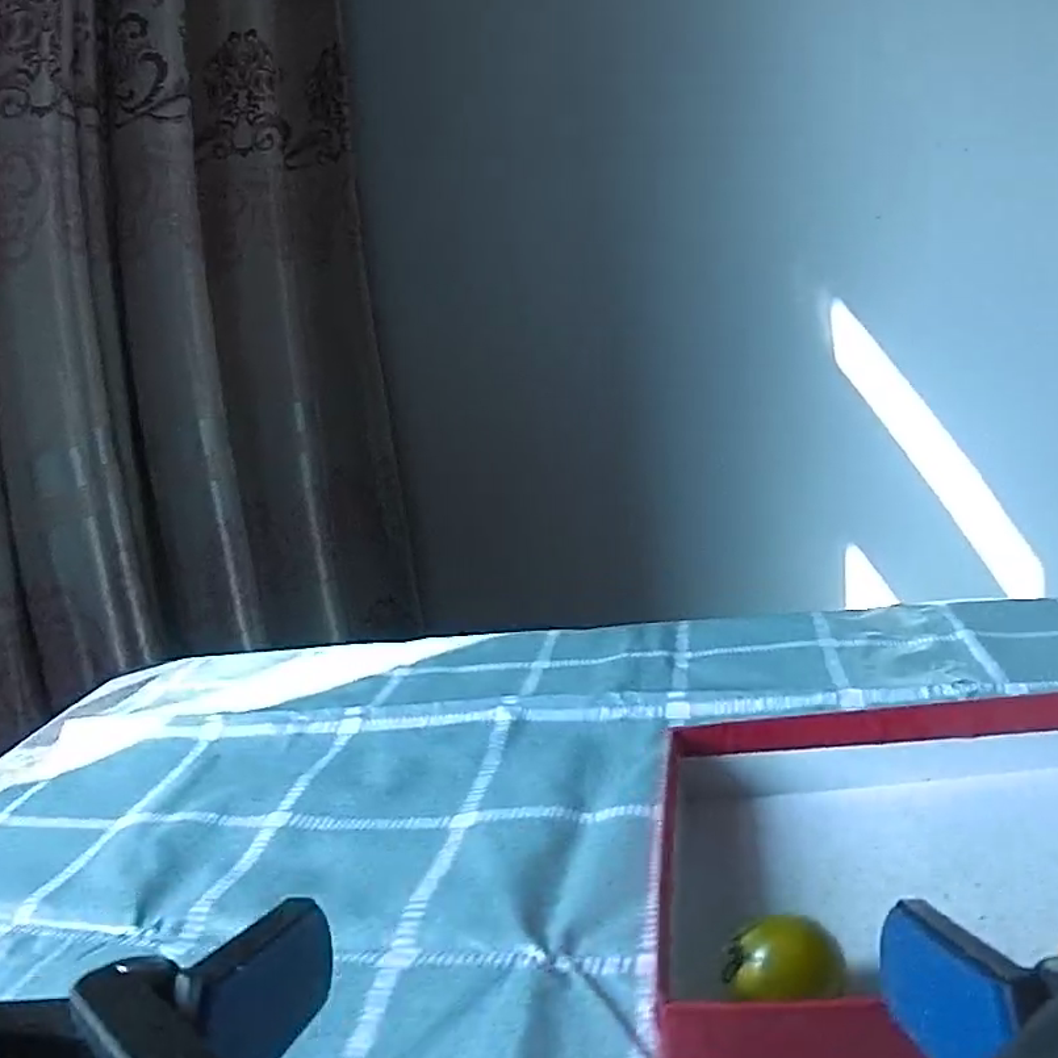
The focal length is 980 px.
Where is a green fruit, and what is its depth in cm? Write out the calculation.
Location: (778, 954)
Opposite edges: (724, 958), (843, 958)
Size in pixels = 843 − 724 = 119 px
True size ≈ 3.4 cm
Distance = focal length × true size ÷ size in pixels = 980 × 3.4 ÷ 119 = 28.0 cm
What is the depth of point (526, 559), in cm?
132.2
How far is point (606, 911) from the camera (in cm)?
34.5
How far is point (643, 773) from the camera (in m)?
0.449
